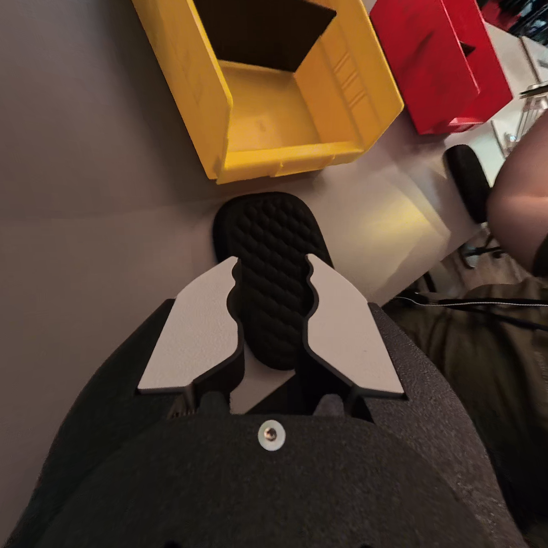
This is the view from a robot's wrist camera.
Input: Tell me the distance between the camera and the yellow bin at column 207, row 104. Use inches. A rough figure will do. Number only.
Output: 7
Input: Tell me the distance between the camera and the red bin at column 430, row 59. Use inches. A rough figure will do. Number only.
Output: 16
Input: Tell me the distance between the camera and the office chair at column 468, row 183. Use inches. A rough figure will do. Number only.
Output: 20
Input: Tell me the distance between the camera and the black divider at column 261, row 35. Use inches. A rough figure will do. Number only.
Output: 10
